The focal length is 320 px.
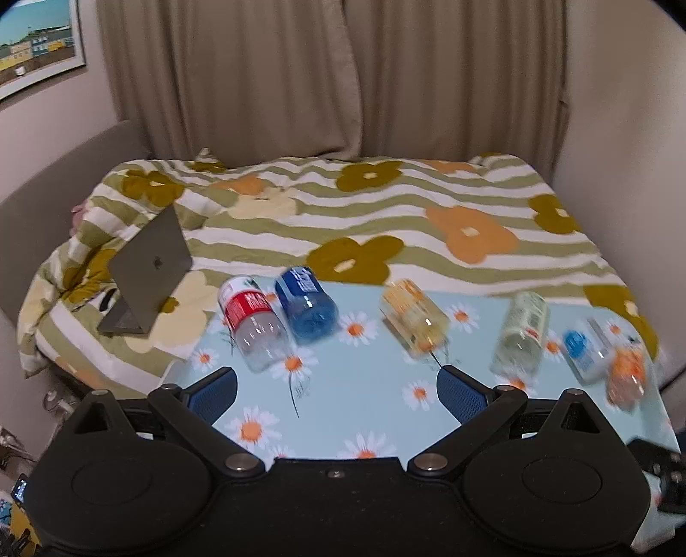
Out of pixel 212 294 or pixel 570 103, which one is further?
pixel 570 103

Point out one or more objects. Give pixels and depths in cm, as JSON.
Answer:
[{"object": "grey laptop", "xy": [150, 274], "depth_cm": 68.6}]

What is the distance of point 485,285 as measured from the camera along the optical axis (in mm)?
713

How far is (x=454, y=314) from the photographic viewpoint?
433 millimetres

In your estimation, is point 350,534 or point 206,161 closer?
point 350,534

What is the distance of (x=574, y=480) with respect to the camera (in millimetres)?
45

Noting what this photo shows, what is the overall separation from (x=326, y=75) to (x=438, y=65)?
48.7 cm

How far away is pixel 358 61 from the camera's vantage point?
1.064 metres

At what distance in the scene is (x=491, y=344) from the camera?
390mm

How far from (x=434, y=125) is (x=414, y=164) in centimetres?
32.1

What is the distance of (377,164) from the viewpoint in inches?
48.20

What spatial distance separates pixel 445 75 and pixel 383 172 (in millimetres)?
577

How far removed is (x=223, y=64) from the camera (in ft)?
3.702

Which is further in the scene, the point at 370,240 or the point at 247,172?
the point at 247,172

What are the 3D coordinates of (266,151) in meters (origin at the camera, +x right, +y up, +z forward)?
(-0.340, 0.716, 1.426)

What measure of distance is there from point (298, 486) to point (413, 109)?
152.4 cm

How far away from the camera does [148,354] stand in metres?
0.670

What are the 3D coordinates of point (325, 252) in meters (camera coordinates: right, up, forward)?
(-0.030, 0.125, 0.874)
